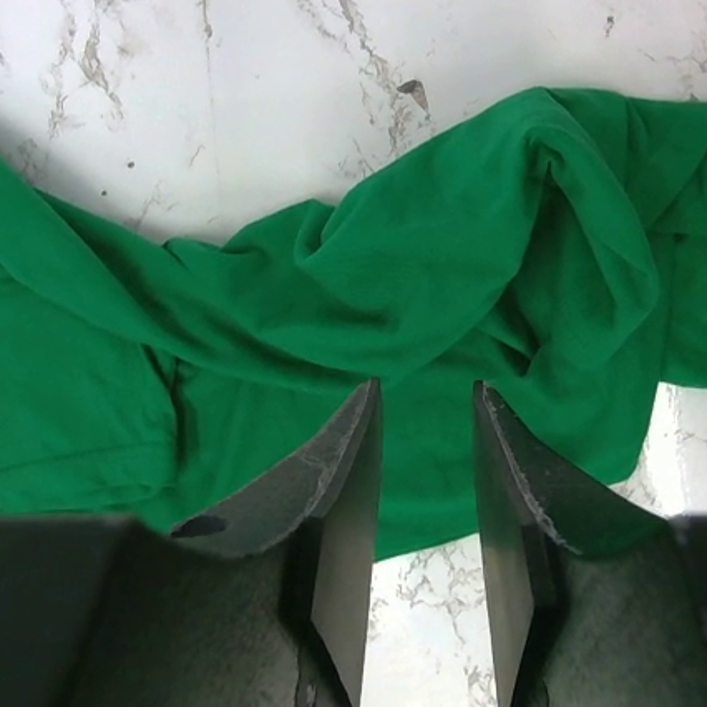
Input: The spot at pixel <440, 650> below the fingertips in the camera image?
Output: Yes
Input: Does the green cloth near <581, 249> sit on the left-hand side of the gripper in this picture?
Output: No
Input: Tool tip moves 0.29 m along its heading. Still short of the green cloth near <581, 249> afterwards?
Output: No
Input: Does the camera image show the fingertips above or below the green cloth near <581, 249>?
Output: Below
